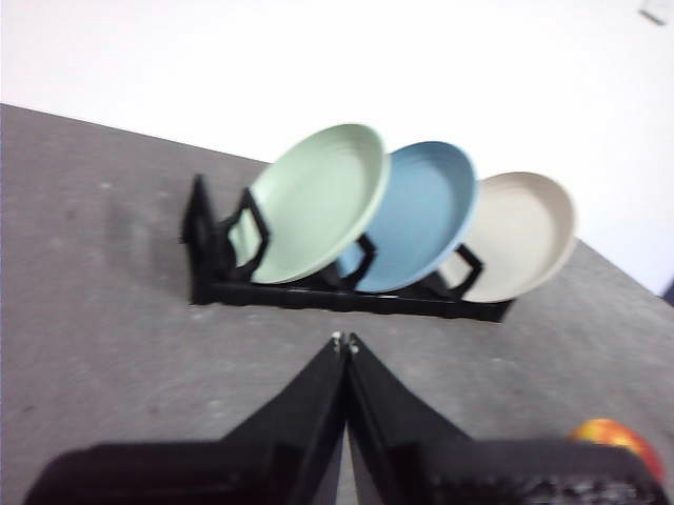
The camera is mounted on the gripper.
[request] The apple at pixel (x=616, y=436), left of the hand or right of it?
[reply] Right
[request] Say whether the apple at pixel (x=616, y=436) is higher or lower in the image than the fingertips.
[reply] Lower
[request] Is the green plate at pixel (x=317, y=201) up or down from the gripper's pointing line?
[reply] Down
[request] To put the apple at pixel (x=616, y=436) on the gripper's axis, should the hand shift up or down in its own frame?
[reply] Down
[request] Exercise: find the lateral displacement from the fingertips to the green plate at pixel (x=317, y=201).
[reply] 2.9 cm to the left
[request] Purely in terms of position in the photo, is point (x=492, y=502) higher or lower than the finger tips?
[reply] Lower
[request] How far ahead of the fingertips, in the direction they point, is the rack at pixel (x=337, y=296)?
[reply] 34.2 cm
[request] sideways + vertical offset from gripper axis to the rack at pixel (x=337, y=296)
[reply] 0.8 cm to the left, 14.8 cm down
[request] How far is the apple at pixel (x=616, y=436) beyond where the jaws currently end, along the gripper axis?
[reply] 19.8 cm
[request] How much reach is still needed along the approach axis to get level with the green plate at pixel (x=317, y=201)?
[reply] 38.8 cm
